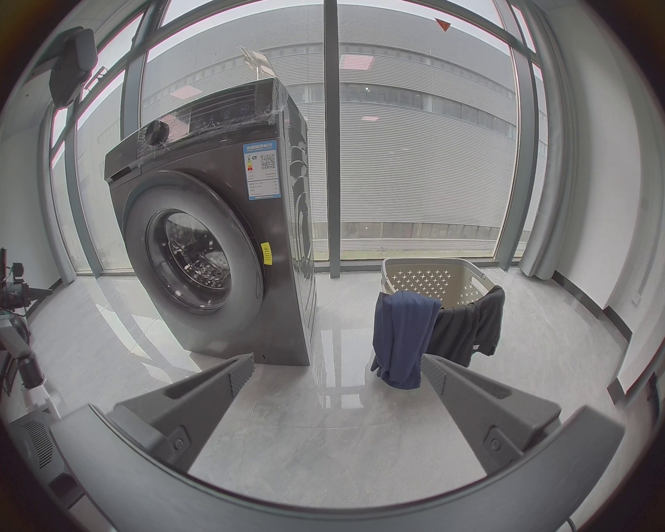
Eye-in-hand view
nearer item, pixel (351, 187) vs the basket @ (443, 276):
the basket @ (443, 276)
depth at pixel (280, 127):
28 cm
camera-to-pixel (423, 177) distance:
103 cm
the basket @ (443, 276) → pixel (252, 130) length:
78 cm
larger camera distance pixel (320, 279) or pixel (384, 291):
pixel (320, 279)
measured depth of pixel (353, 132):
90 cm
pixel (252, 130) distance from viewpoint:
26 cm
